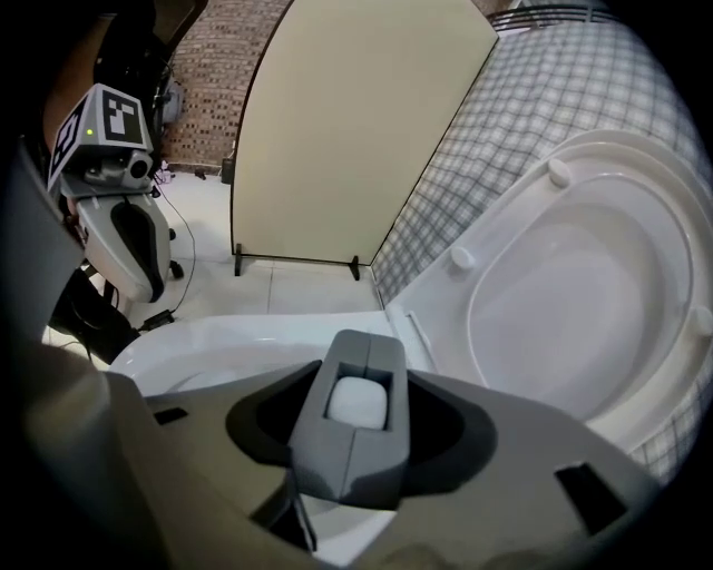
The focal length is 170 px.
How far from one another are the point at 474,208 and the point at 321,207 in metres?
0.66

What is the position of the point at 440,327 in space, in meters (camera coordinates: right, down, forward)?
(0.128, 0.070, 0.241)

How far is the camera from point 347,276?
1.04m

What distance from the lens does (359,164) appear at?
26.67 inches

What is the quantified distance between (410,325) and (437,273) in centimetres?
10.5

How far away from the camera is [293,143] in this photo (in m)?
0.53

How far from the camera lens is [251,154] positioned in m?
0.50

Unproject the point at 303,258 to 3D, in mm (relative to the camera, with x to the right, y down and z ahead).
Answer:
(-326, -143, 968)

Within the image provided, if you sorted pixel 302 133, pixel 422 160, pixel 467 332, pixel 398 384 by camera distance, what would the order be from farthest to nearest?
pixel 422 160 > pixel 302 133 > pixel 467 332 > pixel 398 384

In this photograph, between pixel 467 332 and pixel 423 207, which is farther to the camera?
pixel 423 207

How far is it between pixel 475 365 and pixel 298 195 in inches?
33.35

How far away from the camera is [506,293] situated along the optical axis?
0.20 m

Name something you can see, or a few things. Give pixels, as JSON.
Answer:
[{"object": "grey block", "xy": [357, 429]}]

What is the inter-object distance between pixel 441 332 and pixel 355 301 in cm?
70.7

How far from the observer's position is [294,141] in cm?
53.1

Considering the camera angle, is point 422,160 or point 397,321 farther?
point 422,160

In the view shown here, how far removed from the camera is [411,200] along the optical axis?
848mm

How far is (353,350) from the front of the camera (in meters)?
0.09
